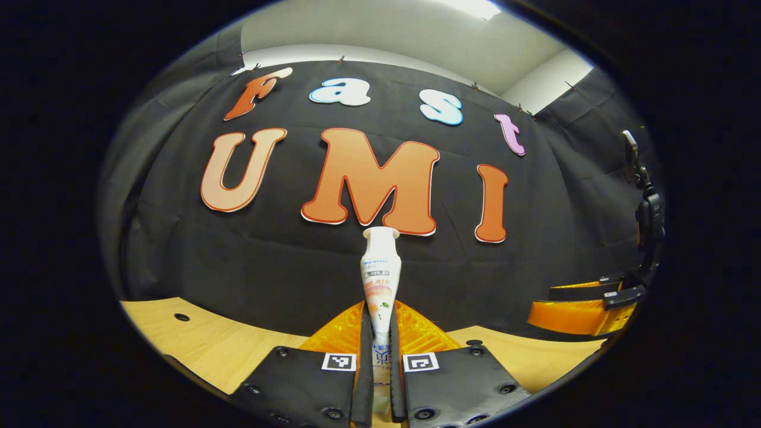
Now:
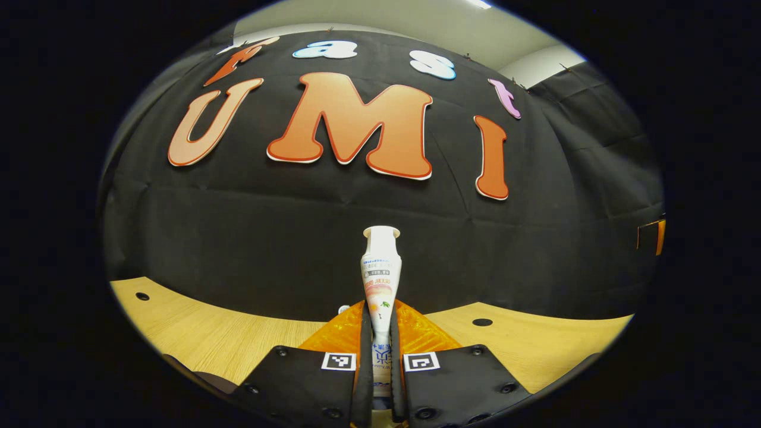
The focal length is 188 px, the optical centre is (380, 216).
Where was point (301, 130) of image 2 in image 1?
[328, 194]
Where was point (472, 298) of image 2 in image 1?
[470, 324]
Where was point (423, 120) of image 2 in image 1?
[431, 178]
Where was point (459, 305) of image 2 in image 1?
[457, 329]
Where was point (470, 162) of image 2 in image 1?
[471, 213]
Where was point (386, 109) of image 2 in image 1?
[399, 171]
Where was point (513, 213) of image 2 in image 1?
[510, 252]
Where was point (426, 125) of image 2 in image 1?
[433, 183]
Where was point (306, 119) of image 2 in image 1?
[331, 183]
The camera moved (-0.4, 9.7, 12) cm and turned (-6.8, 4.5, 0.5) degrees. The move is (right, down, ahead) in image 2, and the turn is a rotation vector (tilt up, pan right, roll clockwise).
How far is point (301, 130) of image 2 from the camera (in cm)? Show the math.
In image 1: (328, 194)
Lens distortion: too large to triangulate
Depth by eye ≈ 36.4 cm
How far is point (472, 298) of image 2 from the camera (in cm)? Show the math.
In image 1: (470, 324)
Lens distortion: too large to triangulate
Depth by eye ≈ 52.4 cm
